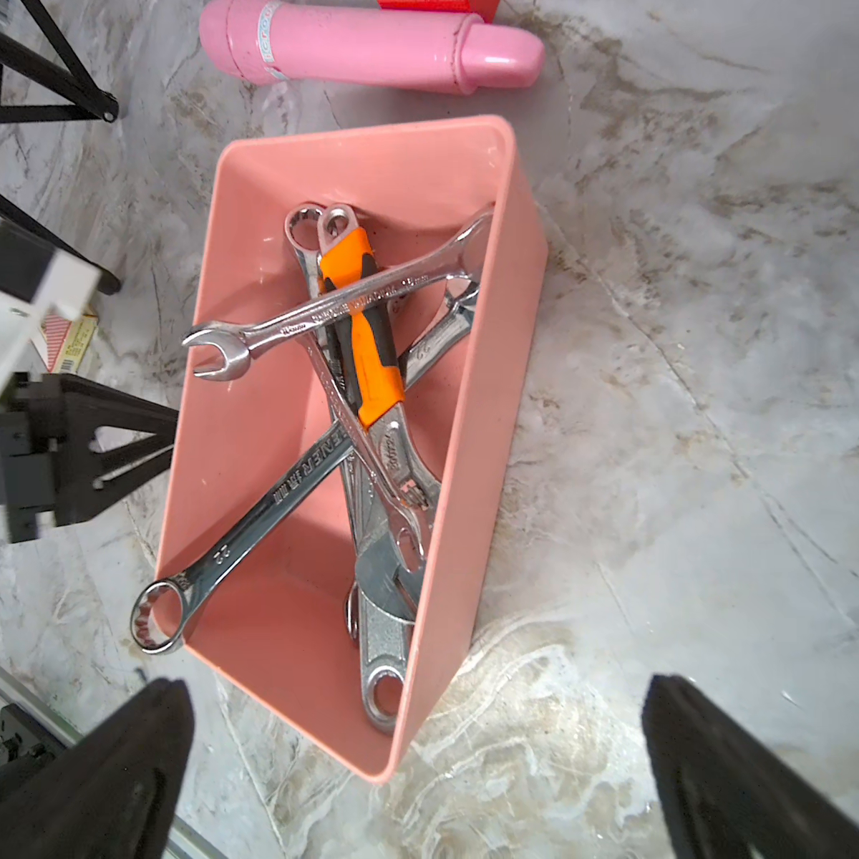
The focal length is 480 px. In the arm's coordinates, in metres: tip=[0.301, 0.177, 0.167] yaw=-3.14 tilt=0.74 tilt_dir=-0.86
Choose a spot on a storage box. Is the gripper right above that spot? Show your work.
Storage box: pixel (418, 174)
Going straight down, the gripper lands at: (590, 566)
Gap right in the image ≈ -0.057 m
Gap up in the image ≈ 0.163 m
Image right, in the arm's axes = (cos(yaw), sin(yaw)) = (cos(-3.14), sin(-3.14)) = (-1.000, -0.002)
Image up, in the arm's axes = (-sin(yaw), cos(yaw)) = (0.002, -1.000)
Move = gap right · image right + gap up · image up = -0.057 · (-1.000, -0.002) + 0.163 · (0.002, -1.000) = (0.057, -0.163) m
Goal = tip + move = (0.301, 0.177) + (0.057, -0.163) = (0.358, 0.014) m
Distance to move = √(0.057² + (-0.163)²) = 0.173 m
Lined up (within 0.02 m)? 0.173 ≥ 0.02, so no
